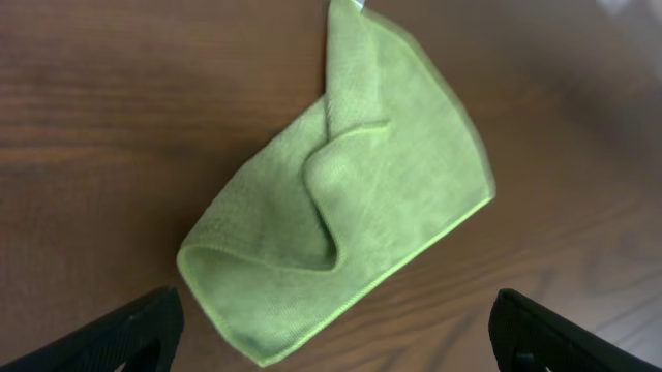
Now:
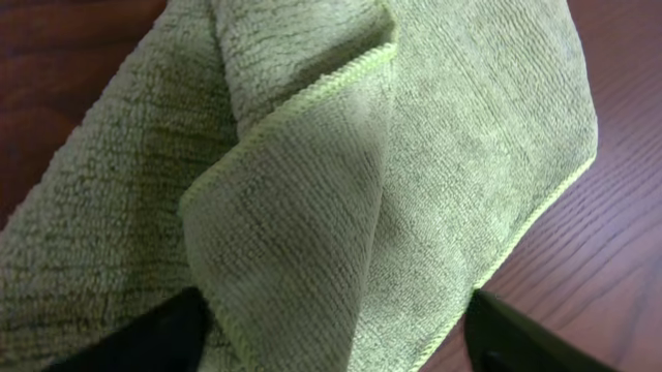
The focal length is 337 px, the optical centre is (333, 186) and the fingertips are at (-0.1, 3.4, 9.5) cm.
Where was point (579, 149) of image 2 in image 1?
[483, 191]
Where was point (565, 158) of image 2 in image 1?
[476, 196]
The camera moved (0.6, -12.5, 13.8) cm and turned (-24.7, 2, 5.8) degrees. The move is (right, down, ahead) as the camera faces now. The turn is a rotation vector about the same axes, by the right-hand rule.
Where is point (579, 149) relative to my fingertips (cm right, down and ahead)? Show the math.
In image 1: (483, 191)
Lens distortion: small
Corrected for the turn = (483, 191) rotated by (24.7, -2, -5.8) degrees = (475, 22)
Parallax in y = 22 - 149 = -127 px
Pixels from centre = 22 - 186 = -164 px
Depth = (focal length * move down - pixels from centre * move ahead) / parallax = (337 * (-12.5) - (-164) * 13.8) / (-127) = (-4212.5 - (-2263.2)) / (-127) = -1949.3 / (-127) = 15.3 cm
Right of the camera ≈ 11.3 cm
Down from the camera ≈ -1.7 cm
From the fingertips = (right, down, depth) - fingertips = (11.3, -1.7, 15.3) - (-0.1, 3.4, 9.5) = (11.4, -5.1, 5.8) cm
Would the fingertips close on that exact spot? no
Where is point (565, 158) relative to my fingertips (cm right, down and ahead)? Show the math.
In image 1: (476, 196)
Lens distortion: small
Corrected for the turn = (476, 196) rotated by (24.7, -2, -5.8) degrees = (467, 28)
Parallax in y = 28 - 158 = -130 px
Pixels from centre = 28 - 186 = -158 px
Depth = (focal length * move down - pixels from centre * move ahead) / parallax = (337 * (-12.5) - (-158) * 13.8) / (-130) = (-4212.5 - (-2180.4)) / (-130) = -2032.1 / (-130) = 15.6 cm
Right of the camera ≈ 10.9 cm
Down from the camera ≈ -1.3 cm
From the fingertips = (right, down, depth) - fingertips = (10.9, -1.3, 15.6) - (-0.1, 3.4, 9.5) = (11.0, -4.7, 6.1) cm
Would the fingertips close on that exact spot? no
